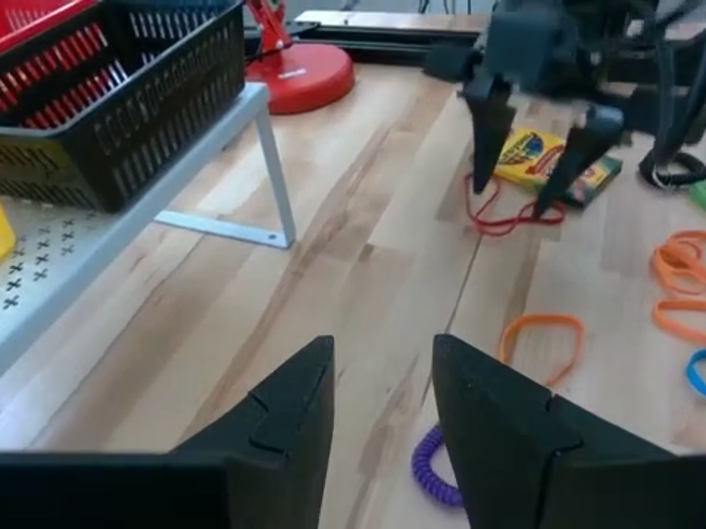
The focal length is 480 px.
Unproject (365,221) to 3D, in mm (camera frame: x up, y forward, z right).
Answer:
(38, 417, 10)

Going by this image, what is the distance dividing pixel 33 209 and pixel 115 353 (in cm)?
13.8

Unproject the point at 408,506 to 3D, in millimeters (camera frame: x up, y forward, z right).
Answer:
(-127, 249, 29)

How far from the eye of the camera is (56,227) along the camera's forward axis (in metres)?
0.226

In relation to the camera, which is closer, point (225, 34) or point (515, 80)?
point (225, 34)

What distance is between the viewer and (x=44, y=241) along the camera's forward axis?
0.219m

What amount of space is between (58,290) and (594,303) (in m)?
0.320

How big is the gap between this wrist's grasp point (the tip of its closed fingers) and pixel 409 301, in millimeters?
240

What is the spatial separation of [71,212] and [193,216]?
212 mm

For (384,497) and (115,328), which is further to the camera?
(115,328)

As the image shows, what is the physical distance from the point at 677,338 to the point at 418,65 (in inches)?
17.96

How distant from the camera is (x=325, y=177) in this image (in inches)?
18.49

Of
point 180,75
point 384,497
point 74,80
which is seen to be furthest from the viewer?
point 74,80

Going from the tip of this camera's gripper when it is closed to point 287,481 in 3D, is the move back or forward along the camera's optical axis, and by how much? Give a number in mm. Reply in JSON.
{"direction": "back", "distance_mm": 55}

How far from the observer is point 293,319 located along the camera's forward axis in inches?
13.66

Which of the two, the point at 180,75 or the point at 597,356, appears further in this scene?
the point at 597,356

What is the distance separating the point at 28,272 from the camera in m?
0.204

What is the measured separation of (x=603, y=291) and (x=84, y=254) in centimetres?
32.2

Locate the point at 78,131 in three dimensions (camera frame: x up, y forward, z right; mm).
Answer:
(52, 184, -108)

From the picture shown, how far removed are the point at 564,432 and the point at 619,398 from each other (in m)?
0.257

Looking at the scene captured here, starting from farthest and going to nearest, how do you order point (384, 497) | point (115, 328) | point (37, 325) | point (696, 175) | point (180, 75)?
point (696, 175) > point (115, 328) > point (384, 497) > point (180, 75) > point (37, 325)

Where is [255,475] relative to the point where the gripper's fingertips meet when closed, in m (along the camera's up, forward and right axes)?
(0.002, -0.069, -0.016)

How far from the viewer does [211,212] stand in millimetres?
450

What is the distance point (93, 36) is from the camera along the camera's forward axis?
0.295m

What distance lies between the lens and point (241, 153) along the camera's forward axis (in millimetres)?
518

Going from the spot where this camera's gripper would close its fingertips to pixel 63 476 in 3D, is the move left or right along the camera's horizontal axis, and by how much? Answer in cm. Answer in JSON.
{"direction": "left", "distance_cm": 2.9}

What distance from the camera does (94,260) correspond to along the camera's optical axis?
0.697ft
